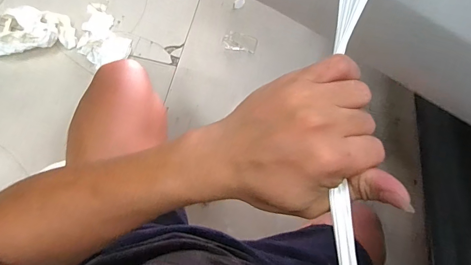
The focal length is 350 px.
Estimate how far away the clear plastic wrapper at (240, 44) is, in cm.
114.9
